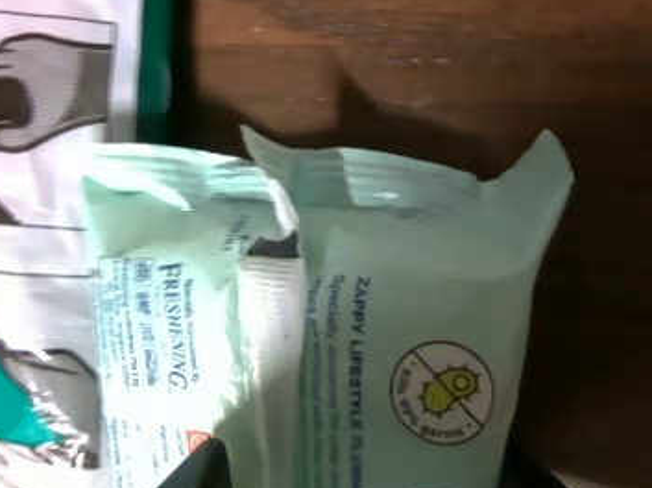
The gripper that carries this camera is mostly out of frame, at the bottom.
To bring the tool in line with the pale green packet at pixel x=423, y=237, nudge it right.
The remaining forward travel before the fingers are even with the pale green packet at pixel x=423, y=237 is 0.6 centimeters.
